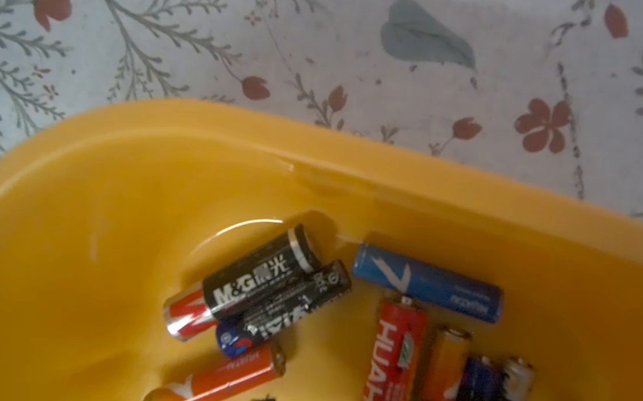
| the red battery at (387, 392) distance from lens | 4.2 in |
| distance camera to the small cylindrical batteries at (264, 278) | 4.5 in |
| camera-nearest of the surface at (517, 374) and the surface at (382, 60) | the surface at (517, 374) |
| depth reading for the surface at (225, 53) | 5.4 in |
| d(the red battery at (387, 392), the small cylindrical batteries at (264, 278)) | 1.8 in |
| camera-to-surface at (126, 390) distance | 5.1 in |
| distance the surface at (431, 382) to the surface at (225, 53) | 4.7 in |
